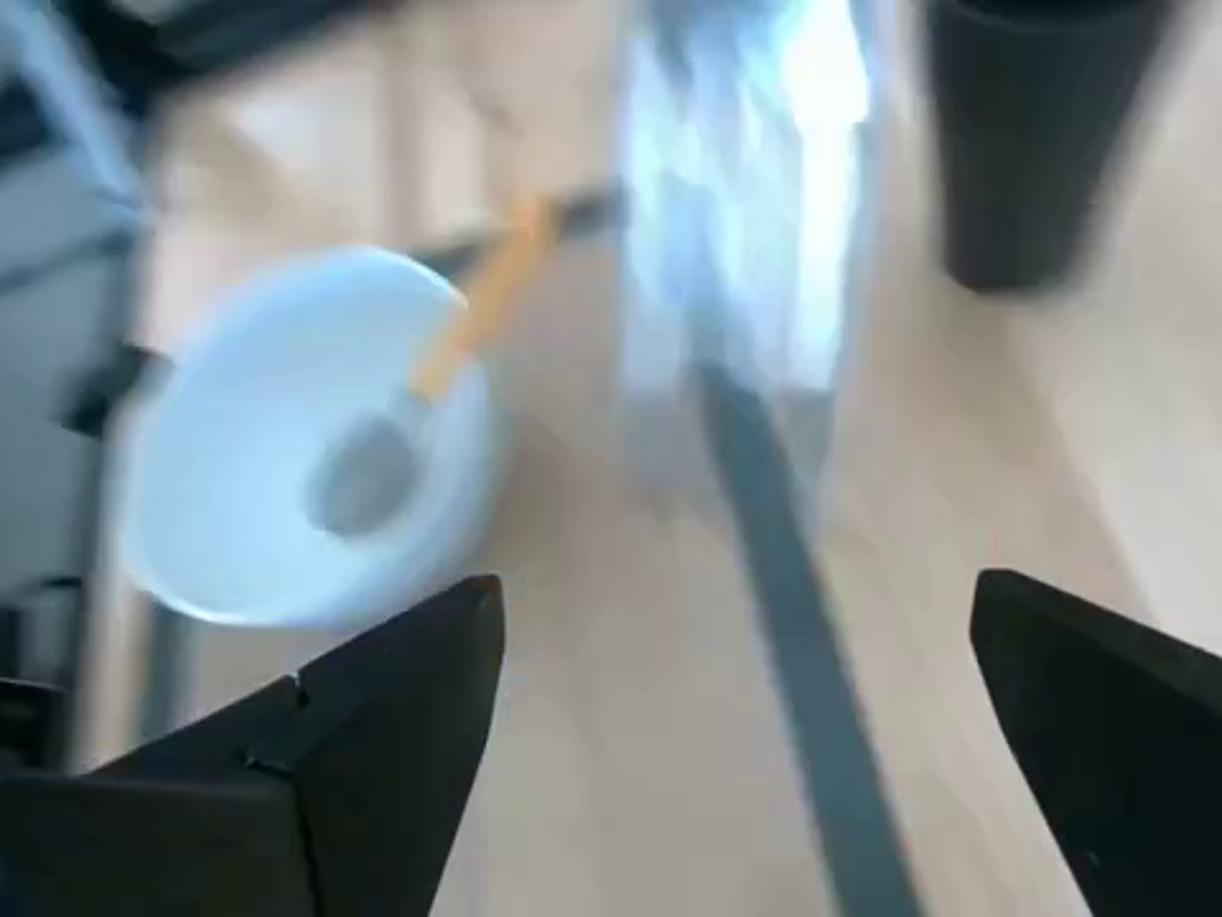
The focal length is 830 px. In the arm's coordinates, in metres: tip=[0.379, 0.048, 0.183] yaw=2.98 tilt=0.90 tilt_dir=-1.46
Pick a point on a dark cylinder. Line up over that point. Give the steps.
Dark cylinder: pixel (1039, 62)
Spot straight below the gripper: (873, 783)
Gap right in the image ≈ 0.075 m
Gap up in the image ≈ 0.159 m
Image right, in the arm's axes = (cos(yaw), sin(yaw)) = (cos(2.98), sin(2.98)) = (-0.987, 0.161)
Image up, in the arm's axes = (-sin(yaw), cos(yaw)) = (-0.161, -0.987)
Move = gap right × image right + gap up × image up = 0.075 × (-0.987, 0.161) + 0.159 × (-0.161, -0.987) = (-0.100, -0.145) m
Goal = tip + move = (0.379, 0.048) + (-0.100, -0.145) = (0.279, -0.097) m
Distance to move = √((-0.100)² + (-0.145)²) = 0.176 m
Lined up to begin with (within 0.02 m)? 0.176 ≥ 0.02, so no
